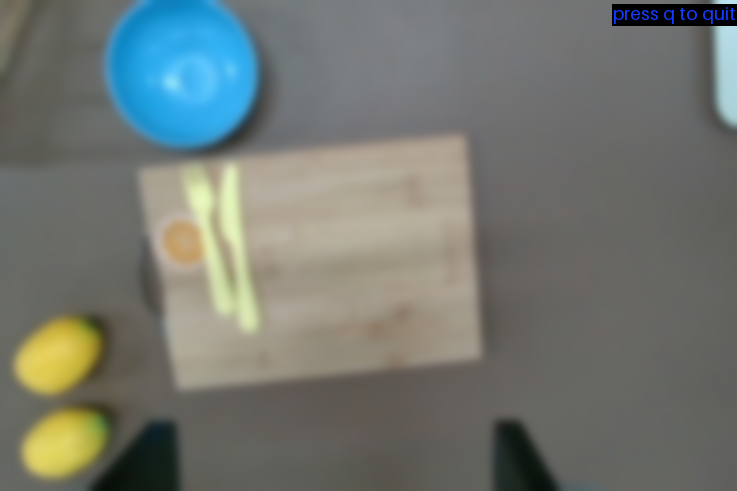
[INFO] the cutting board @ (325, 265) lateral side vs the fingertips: Left.
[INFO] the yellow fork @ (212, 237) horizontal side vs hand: Left.
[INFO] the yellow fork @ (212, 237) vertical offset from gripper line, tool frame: 0.022 m up.
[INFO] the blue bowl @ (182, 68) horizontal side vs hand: Left.
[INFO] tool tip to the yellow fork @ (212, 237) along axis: 0.377 m.
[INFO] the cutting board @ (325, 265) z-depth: 0.551 m.
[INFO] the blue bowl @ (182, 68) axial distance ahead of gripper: 0.370 m.
